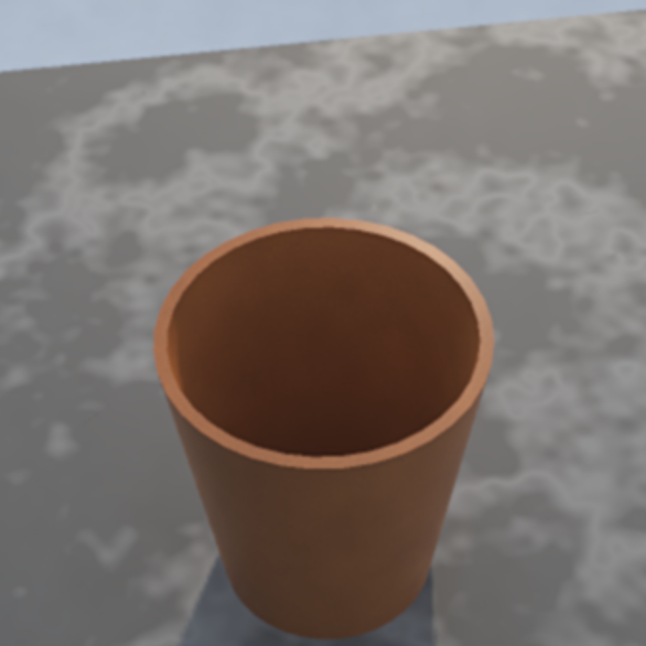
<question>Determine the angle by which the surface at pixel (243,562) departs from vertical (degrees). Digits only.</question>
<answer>8</answer>
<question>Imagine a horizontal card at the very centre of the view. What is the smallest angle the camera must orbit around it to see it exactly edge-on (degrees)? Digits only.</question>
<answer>47</answer>
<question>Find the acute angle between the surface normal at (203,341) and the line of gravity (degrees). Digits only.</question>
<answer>82</answer>
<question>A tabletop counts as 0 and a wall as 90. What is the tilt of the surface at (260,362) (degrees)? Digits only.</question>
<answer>82</answer>
